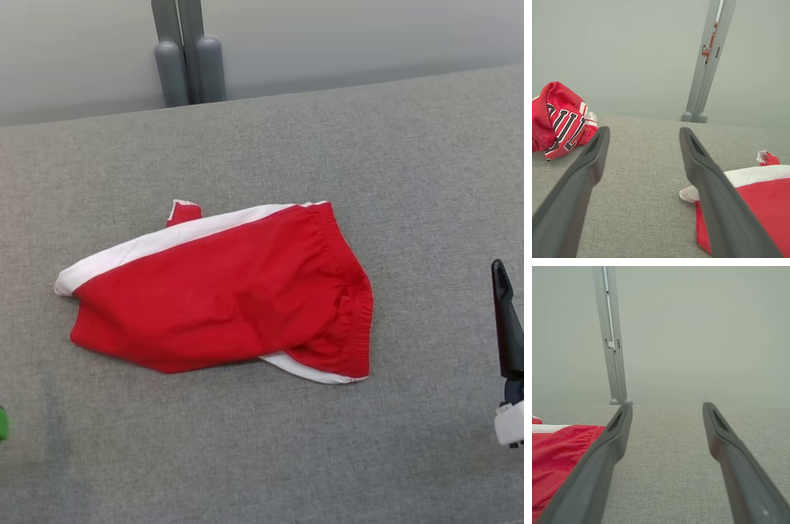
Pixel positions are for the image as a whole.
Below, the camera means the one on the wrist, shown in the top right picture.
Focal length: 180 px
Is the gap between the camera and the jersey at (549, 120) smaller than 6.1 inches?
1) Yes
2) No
2) No
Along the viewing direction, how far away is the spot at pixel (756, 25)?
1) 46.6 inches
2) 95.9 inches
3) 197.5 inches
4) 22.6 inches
4) 22.6 inches
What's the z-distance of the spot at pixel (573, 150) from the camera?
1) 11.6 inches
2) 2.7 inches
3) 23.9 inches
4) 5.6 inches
1) 11.6 inches
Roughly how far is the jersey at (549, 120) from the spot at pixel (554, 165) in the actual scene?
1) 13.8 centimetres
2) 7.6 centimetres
2) 7.6 centimetres
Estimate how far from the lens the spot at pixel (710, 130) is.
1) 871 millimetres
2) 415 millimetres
2) 415 millimetres
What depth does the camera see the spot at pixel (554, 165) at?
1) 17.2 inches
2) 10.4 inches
2) 10.4 inches
